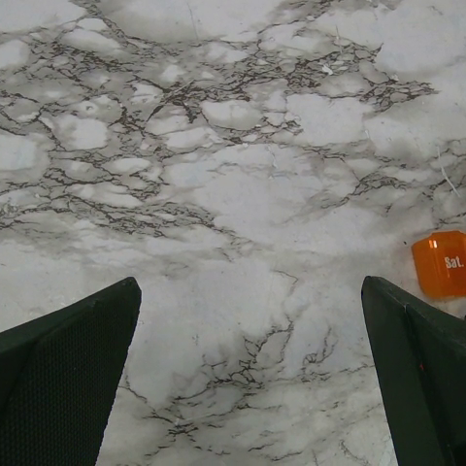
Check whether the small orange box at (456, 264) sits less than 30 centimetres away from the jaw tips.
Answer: yes
